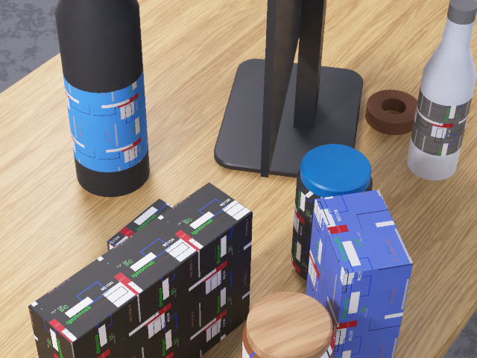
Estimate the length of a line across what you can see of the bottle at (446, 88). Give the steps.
Real size ≈ 5.9 cm
Endpoints: (420, 83), (472, 94)
Size in the image = √((472 - 420)² + (94 - 83)²) = 53 px
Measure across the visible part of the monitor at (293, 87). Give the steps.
Real size ≈ 17.1 cm
Endpoints: (236, 74), (360, 103)
Size in the image = √((360 - 236)² + (103 - 74)²) = 127 px
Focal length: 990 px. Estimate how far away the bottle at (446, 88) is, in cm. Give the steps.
Distance = focal length · real size / size in the image = 990 · 5.9 / 53 = 110.2 cm
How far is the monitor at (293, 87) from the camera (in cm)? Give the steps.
Distance = focal length · real size / size in the image = 990 · 17.1 / 127 = 133.3 cm
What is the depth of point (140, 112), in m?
1.104
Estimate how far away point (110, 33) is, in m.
1.005
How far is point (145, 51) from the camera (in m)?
1.371
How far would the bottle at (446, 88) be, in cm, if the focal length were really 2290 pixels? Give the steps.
Distance = focal length · real size / size in the image = 2290 · 5.9 / 53 = 254.9 cm
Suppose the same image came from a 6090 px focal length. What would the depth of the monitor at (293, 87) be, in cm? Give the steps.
Distance = focal length · real size / size in the image = 6090 · 17.1 / 127 = 820.0 cm
